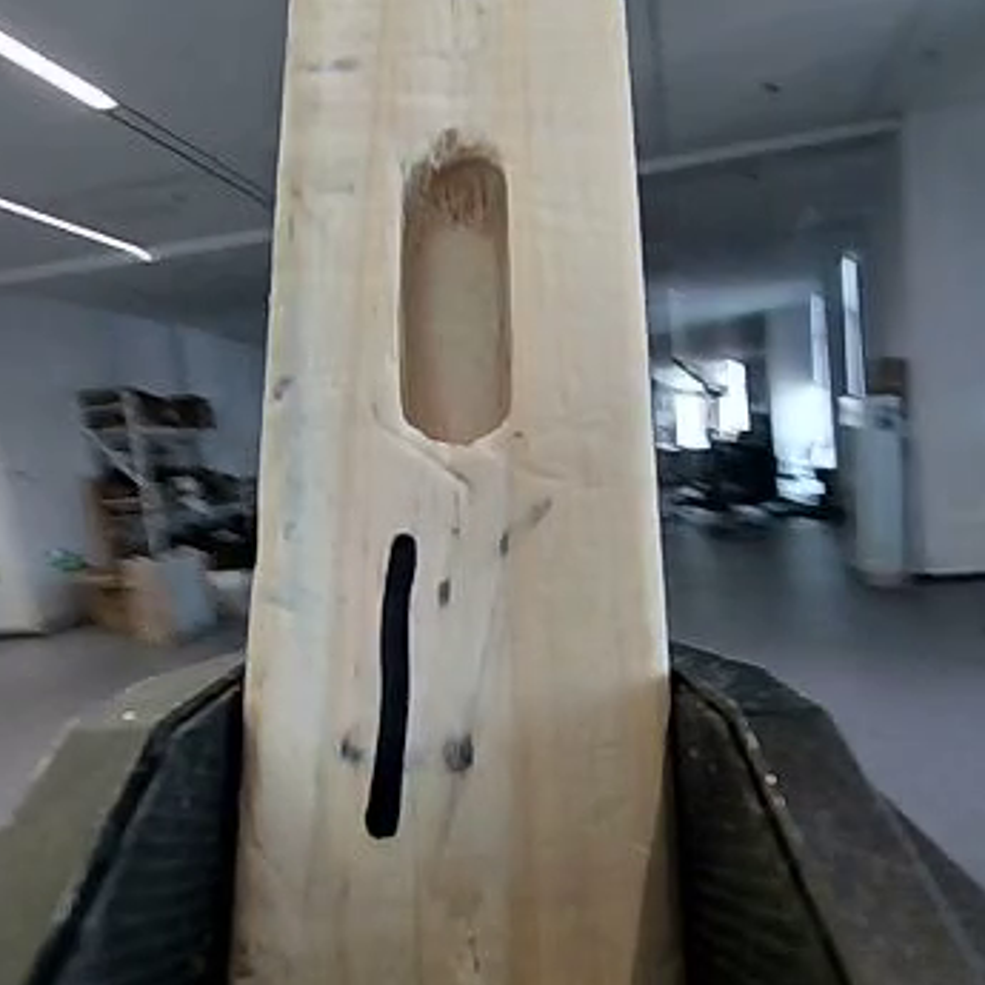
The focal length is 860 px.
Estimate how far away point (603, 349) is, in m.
0.087
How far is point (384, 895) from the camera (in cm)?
7.5
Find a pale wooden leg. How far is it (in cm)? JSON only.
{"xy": [458, 472], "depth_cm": 8.4}
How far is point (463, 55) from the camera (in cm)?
9.6
